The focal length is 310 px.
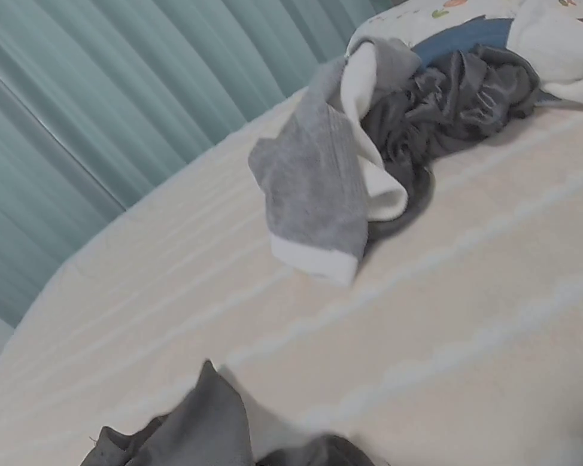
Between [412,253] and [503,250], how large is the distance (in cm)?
6.6

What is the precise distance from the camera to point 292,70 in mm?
1385

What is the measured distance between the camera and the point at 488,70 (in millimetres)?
278

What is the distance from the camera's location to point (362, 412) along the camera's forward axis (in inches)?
6.09

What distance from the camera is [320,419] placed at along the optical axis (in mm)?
161

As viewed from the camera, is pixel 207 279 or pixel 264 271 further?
pixel 207 279

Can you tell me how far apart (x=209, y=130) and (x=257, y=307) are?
53.12 inches

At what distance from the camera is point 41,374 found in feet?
1.407

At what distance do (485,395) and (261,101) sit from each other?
4.857 feet

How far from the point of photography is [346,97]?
0.259 meters

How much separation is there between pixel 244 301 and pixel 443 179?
22.3 centimetres

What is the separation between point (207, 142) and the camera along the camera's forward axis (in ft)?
4.849

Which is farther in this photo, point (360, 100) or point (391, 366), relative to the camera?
point (360, 100)

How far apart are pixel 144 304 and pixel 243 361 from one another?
0.246 m

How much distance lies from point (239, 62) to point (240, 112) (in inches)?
8.84

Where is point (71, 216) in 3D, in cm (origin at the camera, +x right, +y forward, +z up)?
(-123.0, 153.0, 15.4)

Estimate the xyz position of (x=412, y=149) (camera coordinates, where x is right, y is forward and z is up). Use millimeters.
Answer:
(119, 307, 85)

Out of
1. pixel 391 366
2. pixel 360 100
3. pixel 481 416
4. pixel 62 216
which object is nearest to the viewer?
pixel 481 416

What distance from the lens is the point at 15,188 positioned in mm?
1374

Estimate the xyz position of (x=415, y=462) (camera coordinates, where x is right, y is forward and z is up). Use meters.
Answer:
(0.065, 0.121, -0.105)

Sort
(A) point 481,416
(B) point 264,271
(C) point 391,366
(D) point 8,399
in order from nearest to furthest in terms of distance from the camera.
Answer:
(A) point 481,416 < (C) point 391,366 < (B) point 264,271 < (D) point 8,399

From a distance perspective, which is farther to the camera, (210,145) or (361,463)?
(210,145)

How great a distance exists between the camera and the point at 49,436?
26.4 cm
